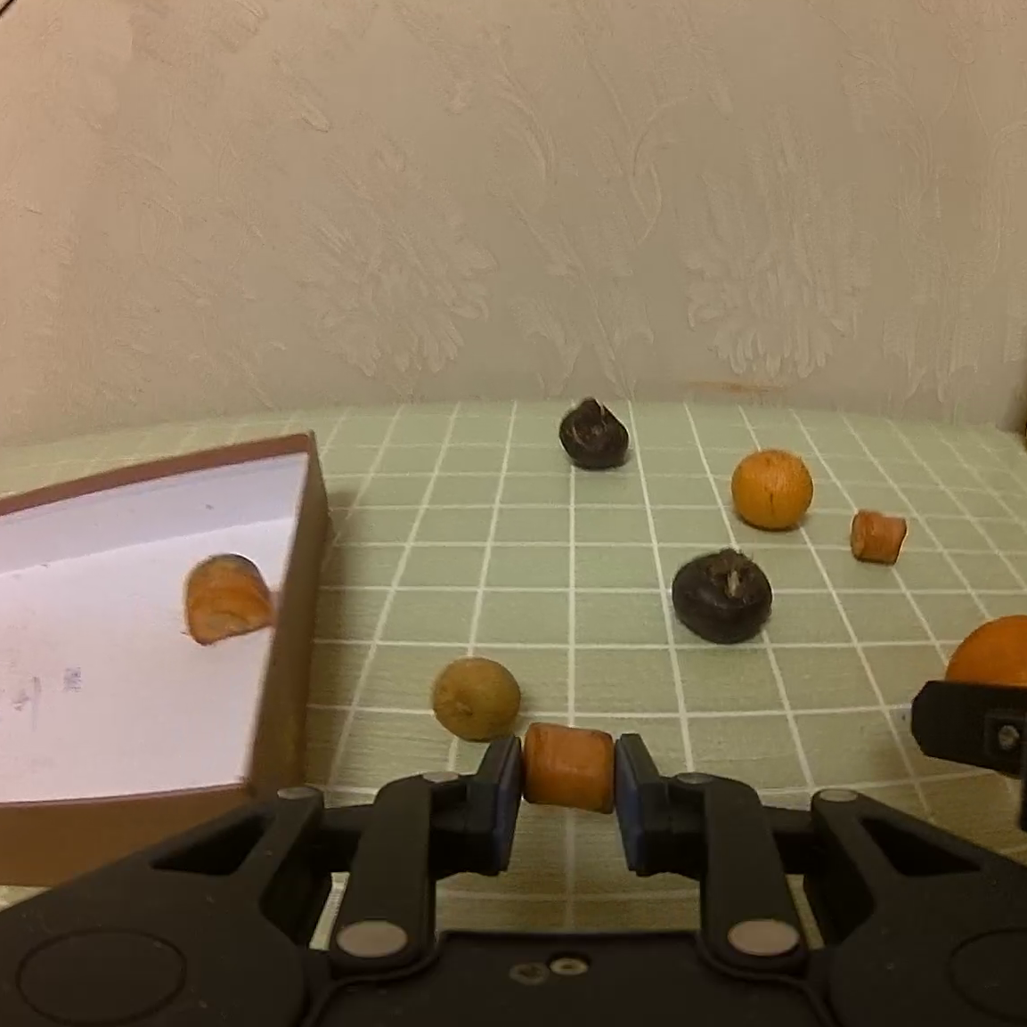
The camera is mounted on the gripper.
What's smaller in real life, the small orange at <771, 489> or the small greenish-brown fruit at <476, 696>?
The small greenish-brown fruit.
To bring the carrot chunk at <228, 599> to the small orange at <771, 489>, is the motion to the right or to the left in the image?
Right.
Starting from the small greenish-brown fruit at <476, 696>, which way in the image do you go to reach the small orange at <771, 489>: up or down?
Up.
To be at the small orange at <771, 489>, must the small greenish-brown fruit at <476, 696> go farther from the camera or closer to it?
Farther.
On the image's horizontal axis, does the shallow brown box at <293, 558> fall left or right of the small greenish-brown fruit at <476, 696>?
Left.
